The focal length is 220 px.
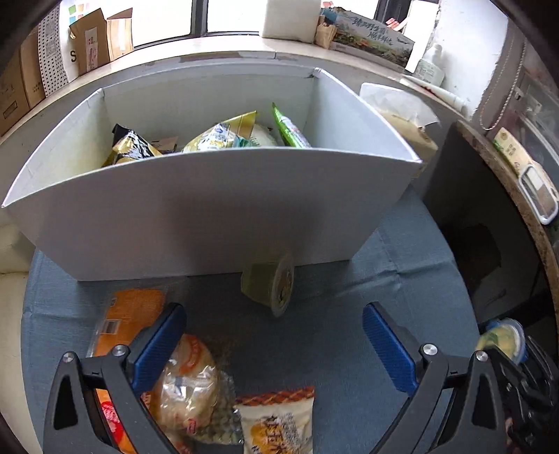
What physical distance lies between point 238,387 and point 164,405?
0.06 m

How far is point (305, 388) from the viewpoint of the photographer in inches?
5.11

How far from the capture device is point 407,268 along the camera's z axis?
201mm

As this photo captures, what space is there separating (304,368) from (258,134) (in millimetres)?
226

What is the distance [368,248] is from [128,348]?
0.21m

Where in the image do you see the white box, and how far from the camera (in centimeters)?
(210,209), 10.6 centimeters

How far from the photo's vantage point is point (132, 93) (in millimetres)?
173

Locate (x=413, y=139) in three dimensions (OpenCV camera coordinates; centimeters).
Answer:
(19.2, -14.2, 22.8)

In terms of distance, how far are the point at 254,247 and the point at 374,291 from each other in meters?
0.12

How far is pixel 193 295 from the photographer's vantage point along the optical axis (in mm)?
163

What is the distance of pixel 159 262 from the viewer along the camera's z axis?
143 millimetres

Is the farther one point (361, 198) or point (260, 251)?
point (260, 251)

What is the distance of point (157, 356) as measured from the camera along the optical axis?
71 mm

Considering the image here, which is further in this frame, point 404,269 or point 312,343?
point 404,269

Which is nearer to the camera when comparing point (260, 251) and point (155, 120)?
point (260, 251)

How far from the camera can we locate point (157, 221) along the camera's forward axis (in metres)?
0.10

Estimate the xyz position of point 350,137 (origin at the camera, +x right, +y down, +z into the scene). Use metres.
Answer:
(0.068, -0.095, 0.169)

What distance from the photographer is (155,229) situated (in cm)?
10.9
